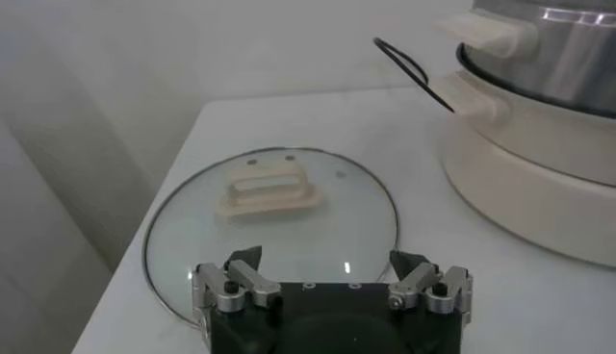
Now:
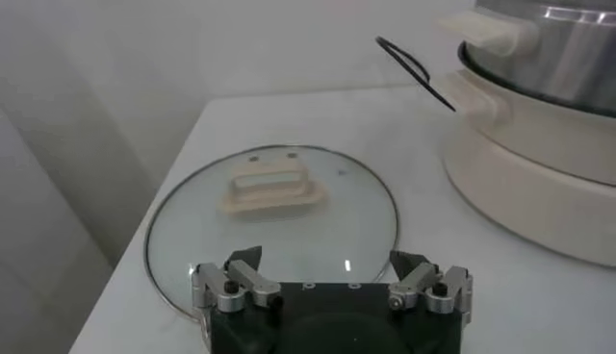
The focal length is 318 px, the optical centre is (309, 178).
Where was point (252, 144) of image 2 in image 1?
[251, 147]
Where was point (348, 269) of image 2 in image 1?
[348, 271]
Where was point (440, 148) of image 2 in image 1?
[439, 149]
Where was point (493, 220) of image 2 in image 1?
[493, 221]
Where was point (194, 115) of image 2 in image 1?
[192, 118]
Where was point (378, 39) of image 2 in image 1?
[376, 41]
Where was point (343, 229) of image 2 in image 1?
[342, 231]
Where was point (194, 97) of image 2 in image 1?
[192, 100]
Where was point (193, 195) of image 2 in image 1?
[192, 199]
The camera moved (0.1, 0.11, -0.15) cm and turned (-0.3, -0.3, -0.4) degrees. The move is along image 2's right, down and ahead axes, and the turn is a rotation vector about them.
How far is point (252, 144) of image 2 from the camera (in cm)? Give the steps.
Match in image 1: (251, 147)
Lens distortion: small
Without the rotation = (251, 147) rotated by (0.3, 0.3, 0.4) degrees = (253, 145)
Disparity in x = 253 - 252 = 1 px, too small to triangulate
Depth ~ 49.5 cm
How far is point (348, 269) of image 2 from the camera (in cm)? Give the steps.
Match in image 1: (348, 271)
Lens distortion: small
Without the rotation = (348, 271) rotated by (0.3, 0.3, 0.4) degrees = (349, 270)
Disparity in x = 349 - 348 = 1 px, too small to triangulate
Depth ~ 31.0 cm
